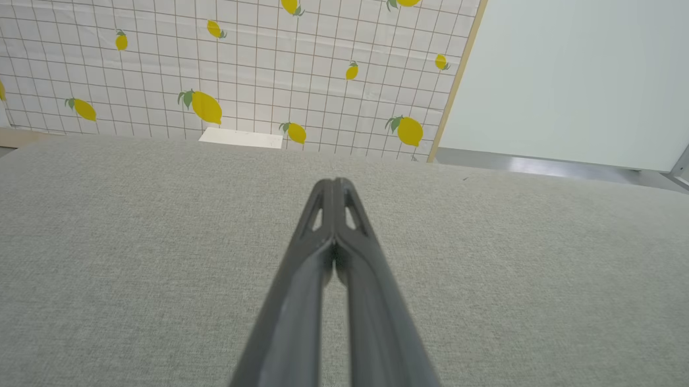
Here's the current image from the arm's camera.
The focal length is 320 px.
Which is further into the scene, point (89,337) or point (659,88)?
Answer:
point (659,88)
What depth would a depth sensor at the camera report for point (330,165) in millimetres? No need to be exact. Just the number.
Answer:
394
Which one is more distant from the lens: point (121,338) or point (61,19)?
Answer:
point (61,19)
How much distance separates the camera from point (398,195) in millimetres? No need to be exact. Just the number.
Answer:
363
Report the depth value at point (301,154). I need it in millimetres. No need to be exact. Just the number.
Answer:
408
Point (121,338) is how far from point (330,165) in millimetres? No need to be exact. Just the number.
Answer:
265
